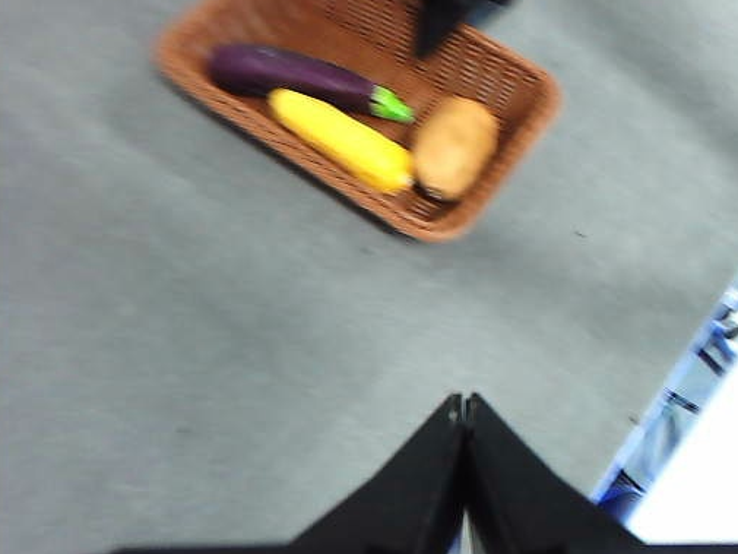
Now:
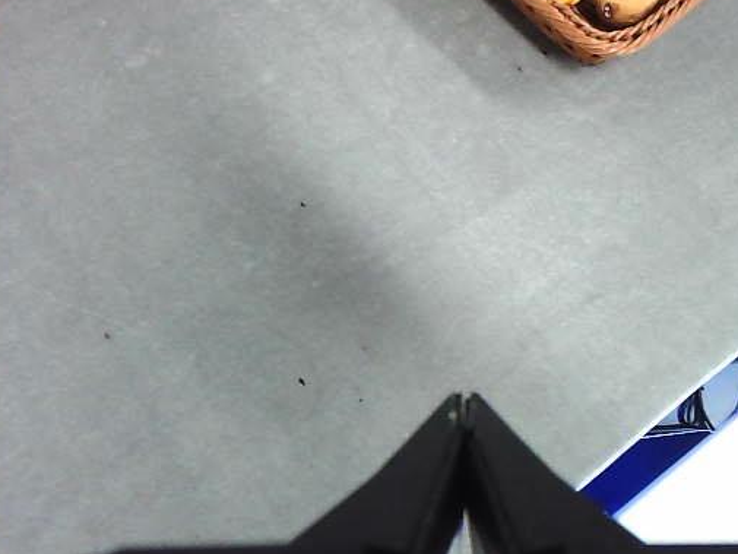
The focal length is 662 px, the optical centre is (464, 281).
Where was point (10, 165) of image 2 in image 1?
out of view
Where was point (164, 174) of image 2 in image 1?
[37, 435]
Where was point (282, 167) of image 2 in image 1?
[156, 399]
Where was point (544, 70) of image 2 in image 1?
[389, 248]
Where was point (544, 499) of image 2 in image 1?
on the gripper
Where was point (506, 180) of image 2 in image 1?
[374, 363]
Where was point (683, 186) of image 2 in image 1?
[531, 332]
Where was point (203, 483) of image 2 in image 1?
out of view
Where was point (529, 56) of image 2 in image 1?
[373, 237]
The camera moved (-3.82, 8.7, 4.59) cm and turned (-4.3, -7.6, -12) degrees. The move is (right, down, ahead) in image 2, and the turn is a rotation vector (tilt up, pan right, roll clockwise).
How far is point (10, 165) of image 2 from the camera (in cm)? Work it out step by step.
Match in image 1: out of view, so can't triangulate
Depth ≈ 45.2 cm
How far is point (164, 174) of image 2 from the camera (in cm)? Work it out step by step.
Match in image 1: (37, 435)
Lens distortion: small
With the camera's turn undone = (37, 435) rotated by (4.3, 7.6, 12) degrees = (140, 299)
Parallax in y = 299 - 174 = 125 px
Pixels from centre = 299 - 281 = 18 px
Depth = (focal length × move down - pixels from centre × move ahead) / parallax = (662 × 8.7 - 18 × 4.59) / 125 = (5759.4 - 82.62) / 125 = 5676.78 / 125 = 45.4 cm
